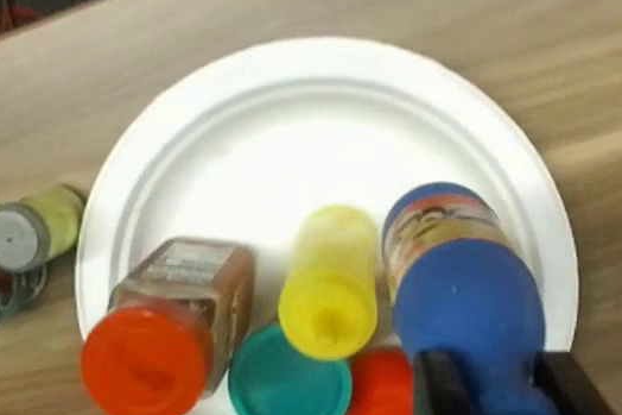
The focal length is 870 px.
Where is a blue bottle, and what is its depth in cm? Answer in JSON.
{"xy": [465, 299], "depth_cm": 17.5}
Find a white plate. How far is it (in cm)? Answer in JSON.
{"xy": [313, 123], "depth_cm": 37.1}
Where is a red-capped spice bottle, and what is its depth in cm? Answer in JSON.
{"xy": [165, 337], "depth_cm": 29.1}
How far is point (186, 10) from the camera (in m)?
0.367
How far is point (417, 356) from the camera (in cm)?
16.5
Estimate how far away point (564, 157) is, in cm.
37.2
